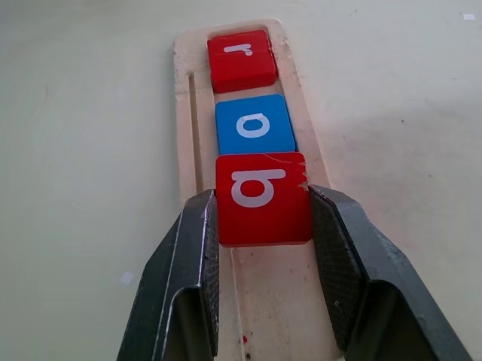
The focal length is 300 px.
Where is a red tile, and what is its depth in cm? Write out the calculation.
Position in the image: (261, 189)
Edges: (261, 154), (265, 244)
Span in the image = √((265 - 261)² + (244 - 154)²) = 90 px
Real span ≈ 3.1 cm
Distance = focal length · real span / span in the image = 300 · 3.1 / 90 = 10.3 cm
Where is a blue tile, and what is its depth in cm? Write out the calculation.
Position in the image: (251, 124)
Edges: (216, 130), (289, 122)
Span in the image = √((289 - 216)² + (130 - 122)²) = 73 px
Real span ≈ 3.1 cm
Distance = focal length · real span / span in the image = 300 · 3.1 / 73 = 12.7 cm
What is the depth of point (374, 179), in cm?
12.1
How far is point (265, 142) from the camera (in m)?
0.124
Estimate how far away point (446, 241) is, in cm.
10.8
